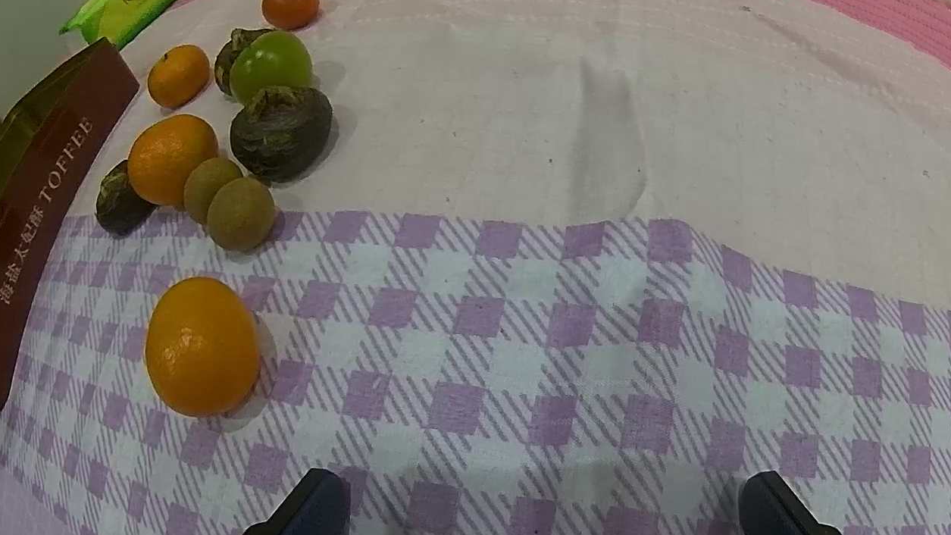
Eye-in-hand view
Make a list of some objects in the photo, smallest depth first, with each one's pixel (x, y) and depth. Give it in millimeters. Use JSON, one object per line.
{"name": "orange fruit", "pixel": [202, 358], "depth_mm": 96}
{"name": "small brown round fruit", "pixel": [242, 213], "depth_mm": 123}
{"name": "small brown round fruit", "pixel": [206, 179], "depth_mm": 125}
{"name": "dark green round fruit", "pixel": [280, 133], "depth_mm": 133}
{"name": "green tomato", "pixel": [276, 57], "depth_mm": 140}
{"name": "dark green round fruit", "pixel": [240, 39], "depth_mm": 152}

